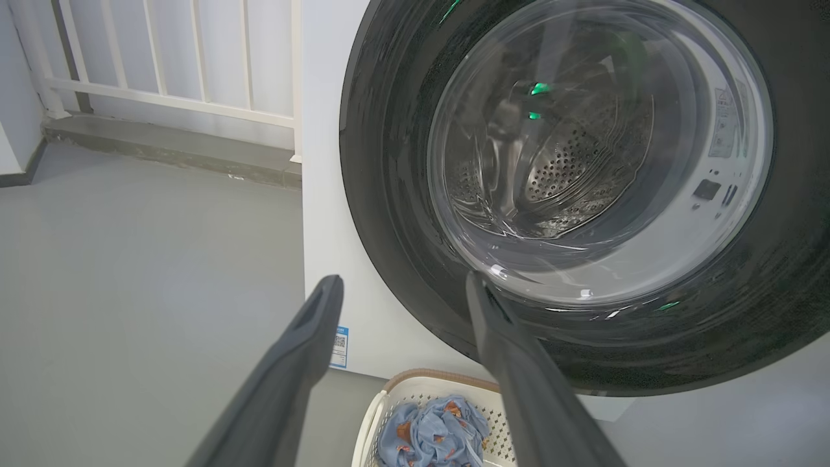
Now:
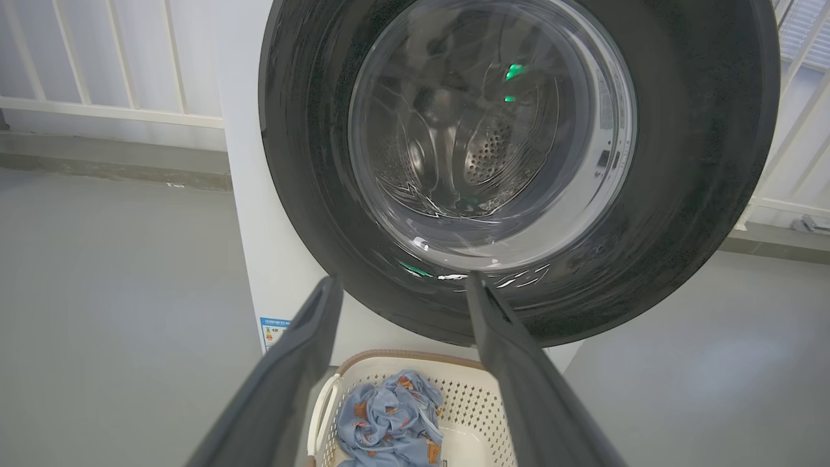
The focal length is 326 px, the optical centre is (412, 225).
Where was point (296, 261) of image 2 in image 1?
[353, 268]
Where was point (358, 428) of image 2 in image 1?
[401, 452]
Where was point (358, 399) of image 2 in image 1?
[402, 420]
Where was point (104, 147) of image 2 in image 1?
[175, 136]
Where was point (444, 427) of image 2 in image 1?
[489, 460]
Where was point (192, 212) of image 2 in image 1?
[249, 204]
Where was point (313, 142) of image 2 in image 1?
[387, 149]
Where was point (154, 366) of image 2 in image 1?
[203, 353]
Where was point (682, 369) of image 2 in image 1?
[753, 427]
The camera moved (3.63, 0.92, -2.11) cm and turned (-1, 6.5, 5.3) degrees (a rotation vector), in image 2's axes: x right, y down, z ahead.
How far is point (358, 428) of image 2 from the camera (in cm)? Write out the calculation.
Match in image 1: (401, 452)
Lens distortion: small
Corrected for the turn = (401, 452) rotated by (1, -6.5, -5.3) degrees = (385, 447)
Disparity in x = 385 - 358 = 27 px
Pixels from centre = 385 - 412 = -27 px
Depth = (focal length * move right - pixels from centre * move ahead) / disparity = (326 * 3.63 - (-27) * (-2.11)) / 27 = (1183.38 - 56.97) / 27 = 1126.41 / 27 = 41.7 cm
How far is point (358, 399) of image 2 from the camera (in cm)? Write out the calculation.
Match in image 1: (402, 420)
Lens distortion: small
Corrected for the turn = (402, 420) rotated by (1, -6.5, -5.3) degrees = (383, 415)
Disparity in x = 383 - 358 = 25 px
Pixels from centre = 383 - 412 = -29 px
Depth = (focal length * move right - pixels from centre * move ahead) / disparity = (326 * 3.63 - (-29) * (-2.11)) / 25 = (1183.38 - 61.19) / 25 = 1122.19 / 25 = 44.9 cm
